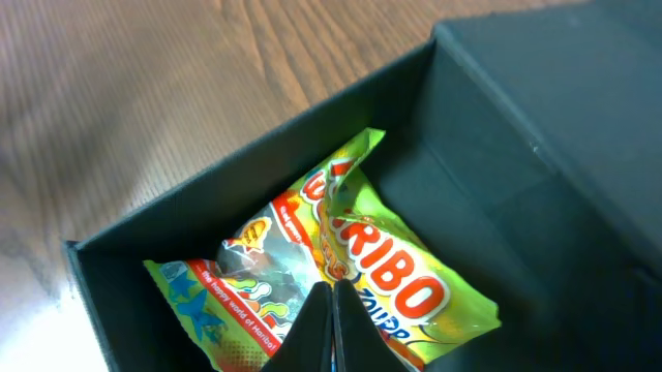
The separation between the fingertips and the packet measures 7 cm.
